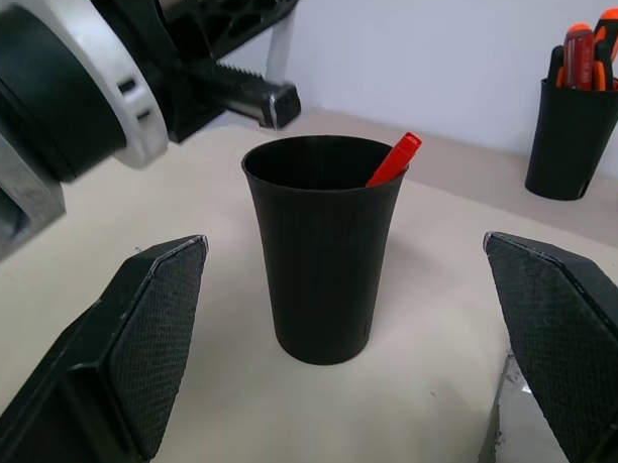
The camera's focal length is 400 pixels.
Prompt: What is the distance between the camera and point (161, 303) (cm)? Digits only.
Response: 7.3

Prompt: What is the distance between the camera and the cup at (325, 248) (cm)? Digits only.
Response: 18.0

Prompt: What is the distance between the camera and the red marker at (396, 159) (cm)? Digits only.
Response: 18.1

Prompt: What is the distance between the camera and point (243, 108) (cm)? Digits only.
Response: 11.9

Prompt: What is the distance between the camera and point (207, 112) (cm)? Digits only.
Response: 13.6

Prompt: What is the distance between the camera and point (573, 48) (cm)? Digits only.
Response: 37.9

